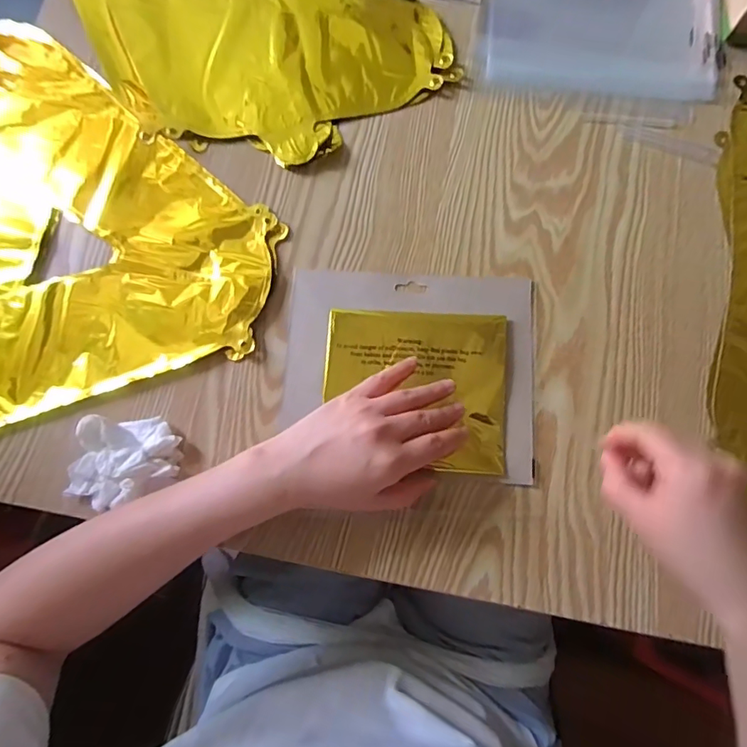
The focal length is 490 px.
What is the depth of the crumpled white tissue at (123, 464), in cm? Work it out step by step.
Opposite edges: (68, 467), (179, 467)
Physical size ≈ 8.3 cm
Apparent size = 179 - 68 = 111 px
Distance = focal length × physical size / apparent size = 490 × 8.3 / 111 = 36.6 cm
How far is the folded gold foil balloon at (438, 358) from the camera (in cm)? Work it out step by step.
Opposite edges: (322, 390), (506, 390)
Physical size ≈ 14.3 cm
Apparent size = 506 - 322 = 184 px
Distance = focal length × physical size / apparent size = 490 × 14.3 / 184 = 38.1 cm
